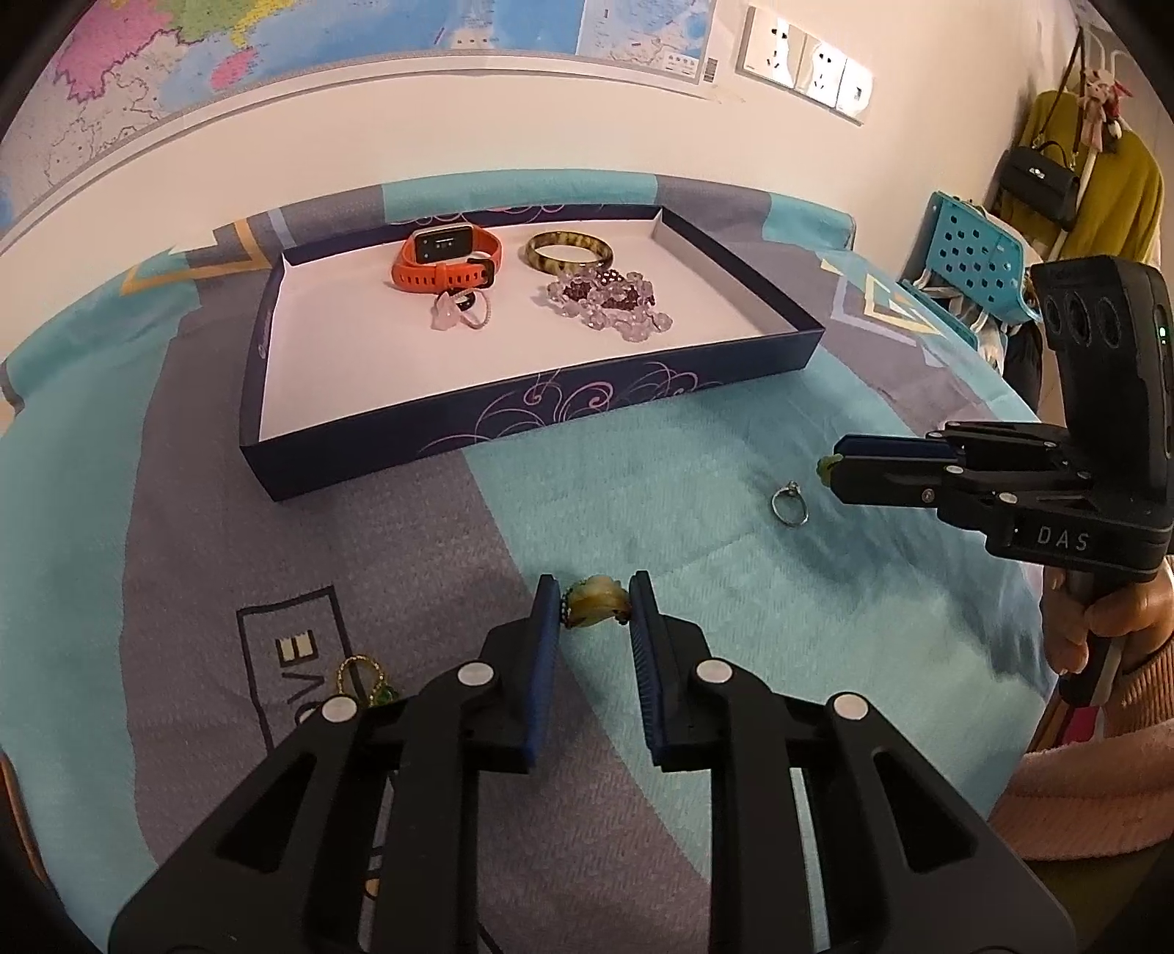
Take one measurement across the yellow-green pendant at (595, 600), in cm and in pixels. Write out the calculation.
Real size ≈ 1.4 cm
Edge pixels: (593, 576), (598, 623)
Size in pixels = √((598 − 593)² + (623 − 576)²) = 47 px
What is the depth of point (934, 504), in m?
0.127
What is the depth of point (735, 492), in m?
0.184
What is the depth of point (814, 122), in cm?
37.9
